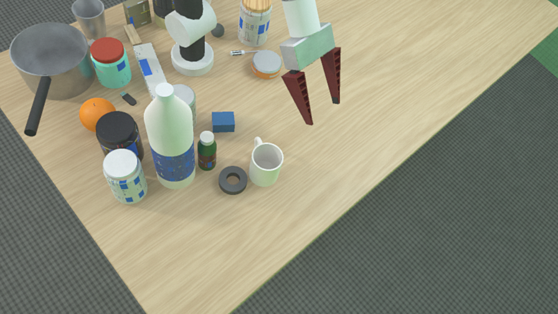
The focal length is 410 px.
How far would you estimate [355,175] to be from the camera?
104.2 centimetres

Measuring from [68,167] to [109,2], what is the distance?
1.883 m

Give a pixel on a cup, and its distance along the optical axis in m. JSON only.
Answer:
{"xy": [90, 24], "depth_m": 1.065}

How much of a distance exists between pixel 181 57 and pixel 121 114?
288 millimetres

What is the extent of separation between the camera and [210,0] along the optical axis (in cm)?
124.2

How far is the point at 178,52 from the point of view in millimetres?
1104

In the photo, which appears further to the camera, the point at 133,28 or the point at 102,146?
the point at 133,28

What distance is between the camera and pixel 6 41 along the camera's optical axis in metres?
2.226

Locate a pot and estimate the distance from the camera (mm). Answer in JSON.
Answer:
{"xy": [50, 58], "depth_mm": 1070}

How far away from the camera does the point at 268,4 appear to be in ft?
3.589

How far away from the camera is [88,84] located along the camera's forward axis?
104.1cm

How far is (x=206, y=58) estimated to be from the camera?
3.635 feet

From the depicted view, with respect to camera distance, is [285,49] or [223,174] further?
[223,174]

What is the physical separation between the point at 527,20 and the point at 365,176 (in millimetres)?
939

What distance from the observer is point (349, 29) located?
129.8 centimetres

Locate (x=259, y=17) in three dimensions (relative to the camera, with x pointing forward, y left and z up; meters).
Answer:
(1.101, 0.052, 0.371)

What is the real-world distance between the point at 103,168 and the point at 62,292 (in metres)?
1.139

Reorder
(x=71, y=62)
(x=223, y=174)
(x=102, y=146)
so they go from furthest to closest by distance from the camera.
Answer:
(x=71, y=62)
(x=223, y=174)
(x=102, y=146)

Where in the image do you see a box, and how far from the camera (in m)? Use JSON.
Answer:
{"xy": [149, 67], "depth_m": 1.065}

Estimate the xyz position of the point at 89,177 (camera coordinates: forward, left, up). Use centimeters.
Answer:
(93.4, 42.9, -4.6)
